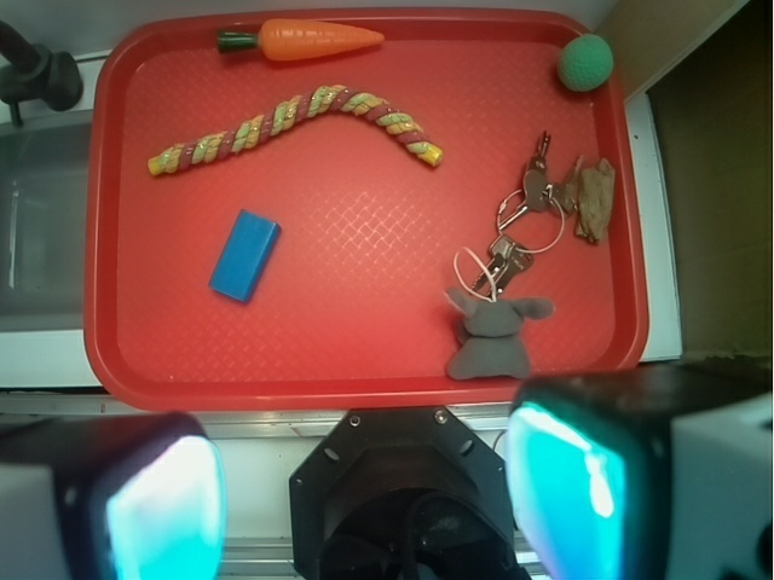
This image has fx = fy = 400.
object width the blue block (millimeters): 30
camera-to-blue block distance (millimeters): 277
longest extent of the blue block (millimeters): 60
